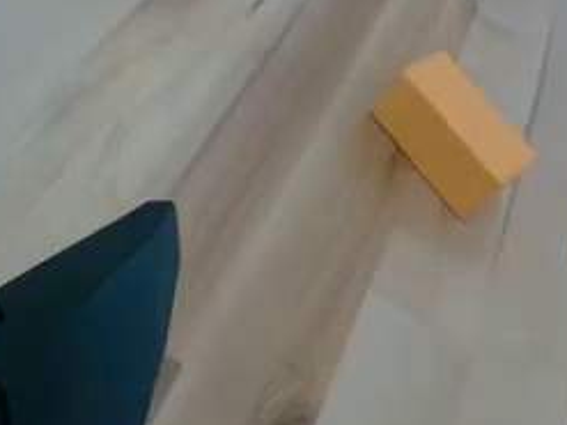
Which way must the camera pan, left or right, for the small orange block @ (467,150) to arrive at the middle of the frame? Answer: right
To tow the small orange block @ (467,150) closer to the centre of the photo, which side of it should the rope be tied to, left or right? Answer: left
